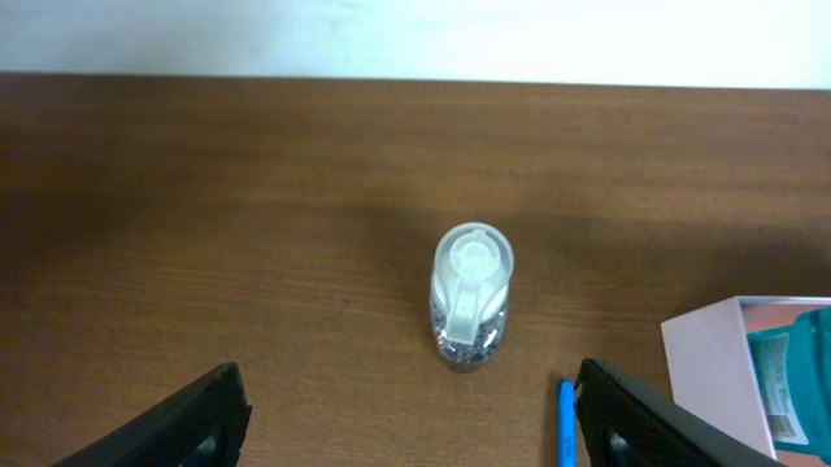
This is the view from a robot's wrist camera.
Would the blue handle at (566, 423) take up less of the picture if it were relocated to the bottle at (474, 253)'s position? No
To hold on to the blue handle at (566, 423) for as long as possible while panning, which way should the camera go, right or left? Right
Suppose the blue handle at (566, 423) stays put and the gripper edges right from the camera's view. Does the gap between them shrink? Yes
With fake shallow focus locked on the nearest part of the scene, which of the blue handle at (566, 423) or the bottle at (474, 253) would look crisper? The bottle
